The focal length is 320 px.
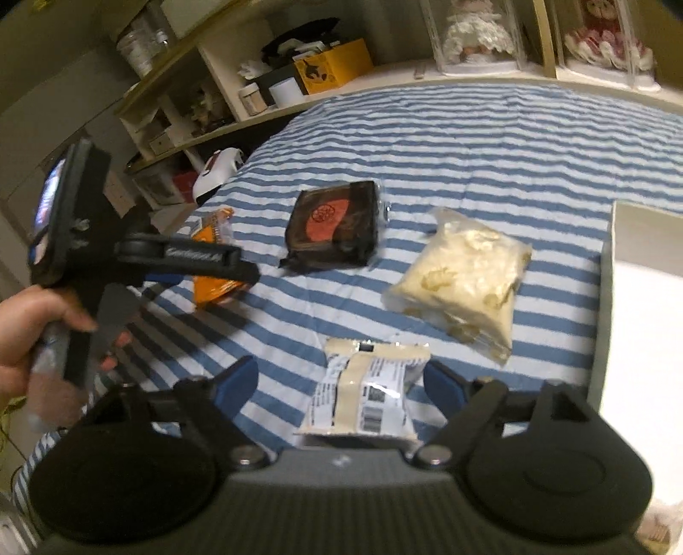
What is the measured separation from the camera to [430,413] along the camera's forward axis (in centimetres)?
16.1

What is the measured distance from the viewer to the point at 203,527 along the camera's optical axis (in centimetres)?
3.6

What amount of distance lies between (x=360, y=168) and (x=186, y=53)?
66.9 cm

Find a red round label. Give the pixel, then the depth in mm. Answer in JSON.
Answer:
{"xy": [335, 224], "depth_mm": 239}

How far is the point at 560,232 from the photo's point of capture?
195 millimetres

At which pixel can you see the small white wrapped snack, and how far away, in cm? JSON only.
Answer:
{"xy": [363, 397], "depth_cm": 12.1}

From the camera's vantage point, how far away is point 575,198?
0.669 ft

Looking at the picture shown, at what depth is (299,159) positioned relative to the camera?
37.5 cm

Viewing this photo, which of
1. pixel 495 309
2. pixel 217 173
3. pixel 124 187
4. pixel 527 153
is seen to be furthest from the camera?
pixel 124 187

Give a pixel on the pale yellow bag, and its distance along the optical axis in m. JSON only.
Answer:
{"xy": [461, 281], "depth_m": 0.179}

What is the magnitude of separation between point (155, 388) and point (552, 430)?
0.277 meters

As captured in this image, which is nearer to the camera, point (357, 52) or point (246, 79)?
point (357, 52)

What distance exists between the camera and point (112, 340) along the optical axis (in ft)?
0.581

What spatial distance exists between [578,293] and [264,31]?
3.115 feet

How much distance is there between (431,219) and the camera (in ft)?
0.807

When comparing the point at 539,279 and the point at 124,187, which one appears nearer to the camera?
the point at 539,279

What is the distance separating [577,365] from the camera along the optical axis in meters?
0.145

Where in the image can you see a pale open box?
(640,299)

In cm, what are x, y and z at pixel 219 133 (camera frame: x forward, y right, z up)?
(77.1, -34.4, 44.0)

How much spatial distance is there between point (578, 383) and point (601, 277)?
73 millimetres

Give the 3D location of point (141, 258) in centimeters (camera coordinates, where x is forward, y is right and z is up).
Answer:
(15.8, -11.6, 1.8)
